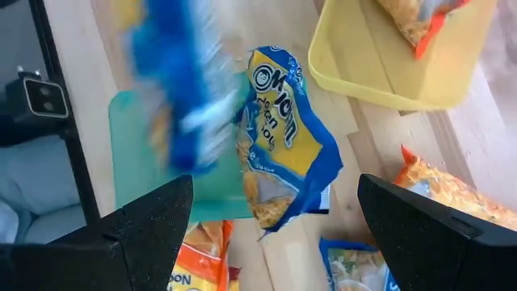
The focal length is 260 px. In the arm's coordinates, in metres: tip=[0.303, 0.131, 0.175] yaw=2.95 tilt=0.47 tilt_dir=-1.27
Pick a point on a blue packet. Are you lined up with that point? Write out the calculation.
Blue packet: at (358, 271)
Where the gripper would land: (304, 170)
Gap right in the image ~ 0.050 m
Gap up in the image ~ -0.091 m
Image right, in the arm's axes = (cos(yaw), sin(yaw)) = (cos(2.95), sin(2.95)) = (-0.982, 0.190)
Image up, in the arm's axes = (-sin(yaw), cos(yaw)) = (-0.190, -0.982)
Move = gap right * image right + gap up * image up = 0.050 * (-0.982, 0.190) + (-0.091) * (-0.190, -0.982) = (-0.032, 0.099) m
Goal = tip + move = (0.303, 0.131) + (-0.032, 0.099) = (0.271, 0.230) m
Distance to move = sqrt((-0.032)**2 + 0.099**2) = 0.104 m
Lined up (within 0.02 m)? 0.104 >= 0.02, so no
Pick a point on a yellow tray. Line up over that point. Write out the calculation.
Yellow tray: at (365, 67)
Where the gripper would land: (304, 170)
Gap right in the image ~ 0.064 m
Gap up in the image ~ 0.108 m
Image right, in the arm's axes = (cos(yaw), sin(yaw)) = (cos(2.95), sin(2.95)) = (-0.982, 0.190)
Image up, in the arm's axes = (-sin(yaw), cos(yaw)) = (-0.190, -0.982)
Move = gap right * image right + gap up * image up = 0.064 * (-0.982, 0.190) + 0.108 * (-0.190, -0.982) = (-0.083, -0.094) m
Goal = tip + move = (0.303, 0.131) + (-0.083, -0.094) = (0.220, 0.037) m
Distance to move = sqrt((-0.083)**2 + (-0.094)**2) = 0.125 m
Lined up before the move (within 0.02 m)? 0.125 >= 0.02, so no
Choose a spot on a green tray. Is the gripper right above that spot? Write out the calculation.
Green tray: at (133, 185)
Where the gripper would land: (304, 170)
Gap right in the image ~ -0.199 m
Gap up in the image ~ -0.020 m
Image right, in the arm's axes = (cos(yaw), sin(yaw)) = (cos(2.95), sin(2.95)) = (-0.982, 0.190)
Image up, in the arm's axes = (-sin(yaw), cos(yaw)) = (-0.190, -0.982)
Move = gap right * image right + gap up * image up = -0.199 * (-0.982, 0.190) + (-0.020) * (-0.190, -0.982) = (0.199, -0.018) m
Goal = tip + move = (0.303, 0.131) + (0.199, -0.018) = (0.502, 0.113) m
Distance to move = sqrt(0.199**2 + (-0.018)**2) = 0.200 m
Lined up (within 0.02 m)? 0.200 >= 0.02, so no
